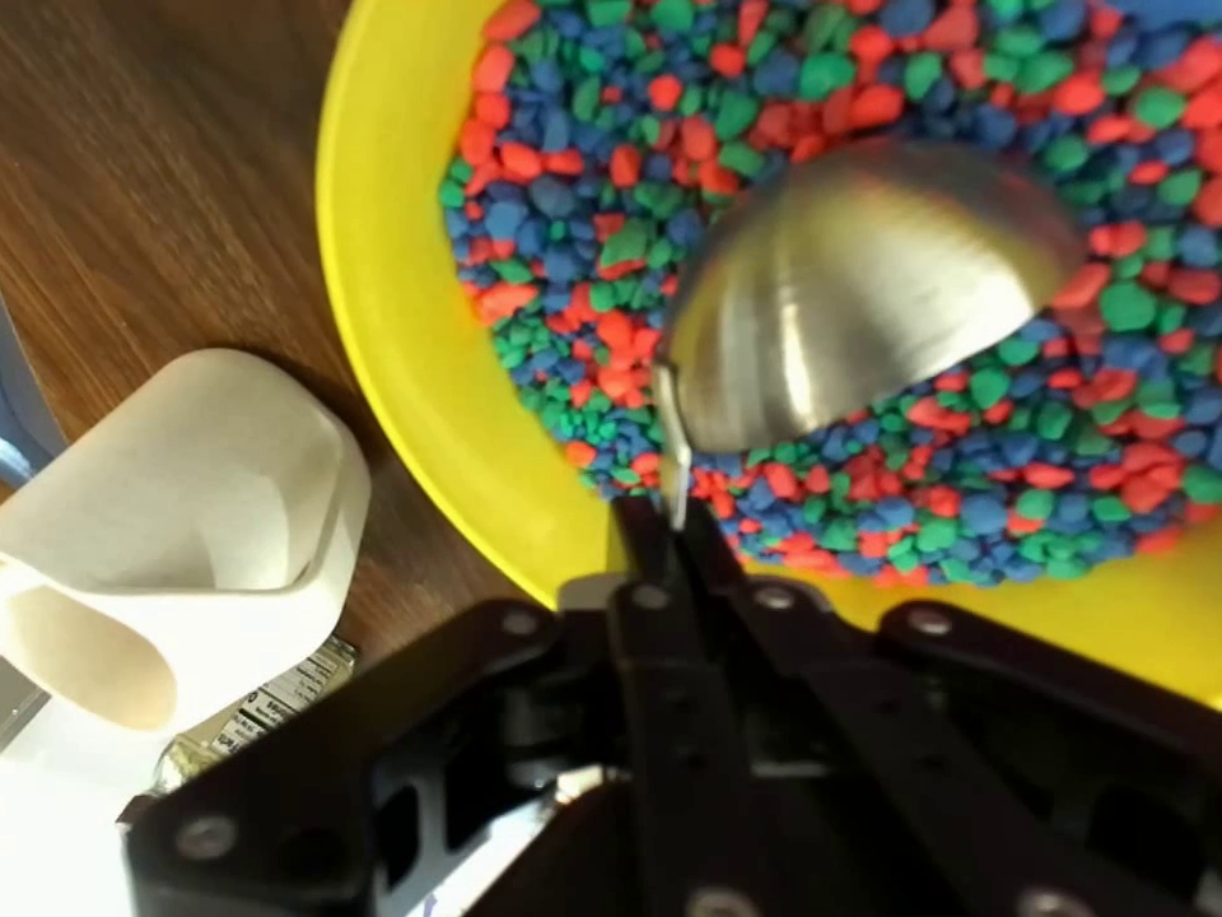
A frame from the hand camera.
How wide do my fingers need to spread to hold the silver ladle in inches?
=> approx. 1.4 in
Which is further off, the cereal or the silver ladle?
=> the cereal
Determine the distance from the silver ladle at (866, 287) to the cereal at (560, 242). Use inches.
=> approx. 2.7 in
